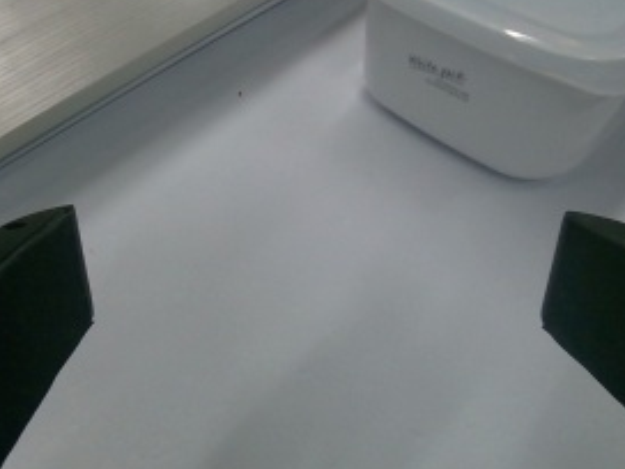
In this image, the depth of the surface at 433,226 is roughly 199 millimeters.
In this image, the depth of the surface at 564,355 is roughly 168 millimeters.
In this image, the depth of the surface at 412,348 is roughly 169 millimeters.
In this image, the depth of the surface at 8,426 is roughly 69 millimeters.
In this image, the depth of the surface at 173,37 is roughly 250 millimeters.
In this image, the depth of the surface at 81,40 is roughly 250 millimeters.
